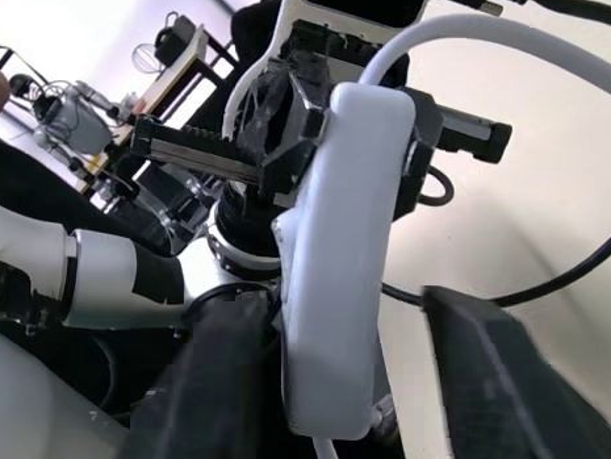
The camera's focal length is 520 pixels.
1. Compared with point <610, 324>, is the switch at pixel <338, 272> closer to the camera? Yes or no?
Yes.
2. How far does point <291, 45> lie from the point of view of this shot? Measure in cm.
17.9 cm.
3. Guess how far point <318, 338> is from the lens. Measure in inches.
3.4 in.
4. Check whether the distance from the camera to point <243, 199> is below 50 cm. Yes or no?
Yes.
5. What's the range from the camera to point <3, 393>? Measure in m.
0.241 m.
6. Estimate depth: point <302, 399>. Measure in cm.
8.6 cm.
